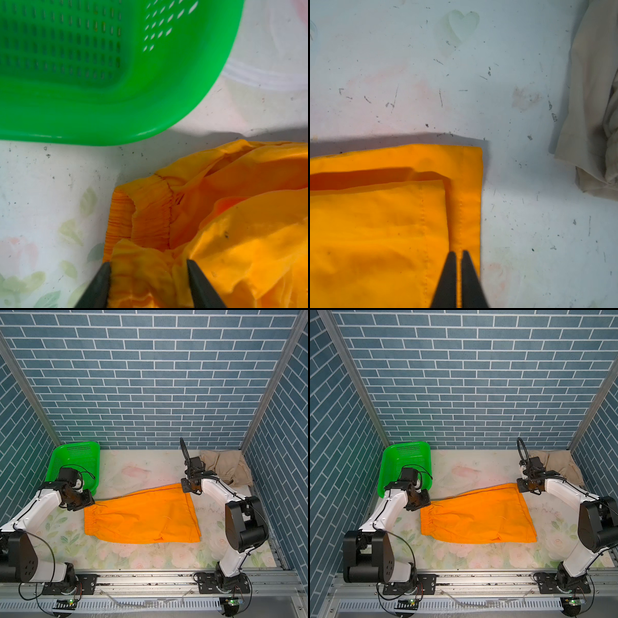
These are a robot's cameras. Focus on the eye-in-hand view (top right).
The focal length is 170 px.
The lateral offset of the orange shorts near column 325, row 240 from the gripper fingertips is 11.2cm to the left.
